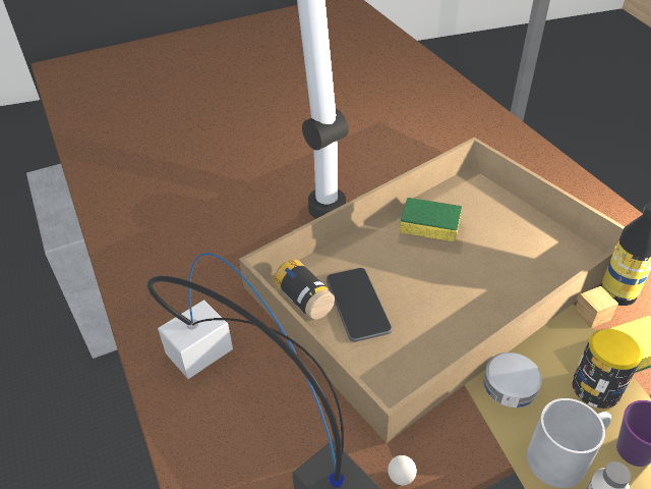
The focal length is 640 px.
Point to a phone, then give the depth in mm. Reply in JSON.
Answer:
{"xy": [358, 305], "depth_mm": 1131}

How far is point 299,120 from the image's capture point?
1.59m

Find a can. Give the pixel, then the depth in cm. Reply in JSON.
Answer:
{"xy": [512, 379], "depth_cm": 98.4}

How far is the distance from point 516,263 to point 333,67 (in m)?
0.85

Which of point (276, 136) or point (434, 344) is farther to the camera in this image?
point (276, 136)

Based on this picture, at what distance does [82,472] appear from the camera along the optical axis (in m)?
1.88

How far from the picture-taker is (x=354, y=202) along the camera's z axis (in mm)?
1237

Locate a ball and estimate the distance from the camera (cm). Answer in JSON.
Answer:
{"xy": [402, 470], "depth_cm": 87.9}

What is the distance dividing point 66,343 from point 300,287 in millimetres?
1446

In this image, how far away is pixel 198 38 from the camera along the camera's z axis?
1925 millimetres

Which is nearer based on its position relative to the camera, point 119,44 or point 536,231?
point 536,231

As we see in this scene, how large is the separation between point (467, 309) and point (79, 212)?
82.1 cm

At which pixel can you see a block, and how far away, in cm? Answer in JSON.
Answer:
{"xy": [595, 307], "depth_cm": 107.4}

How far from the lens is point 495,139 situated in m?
1.51

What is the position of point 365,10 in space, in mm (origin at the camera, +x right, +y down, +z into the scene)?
(129, -747, 2041)

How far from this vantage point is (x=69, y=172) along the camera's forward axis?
145.1 cm

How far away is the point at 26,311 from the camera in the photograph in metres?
2.34

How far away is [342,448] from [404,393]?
22.7cm

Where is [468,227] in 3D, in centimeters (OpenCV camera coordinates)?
(28.8, -3.4, 128.4)

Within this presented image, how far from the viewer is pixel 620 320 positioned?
43.64 inches

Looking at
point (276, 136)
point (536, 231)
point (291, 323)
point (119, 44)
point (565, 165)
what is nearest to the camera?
point (291, 323)
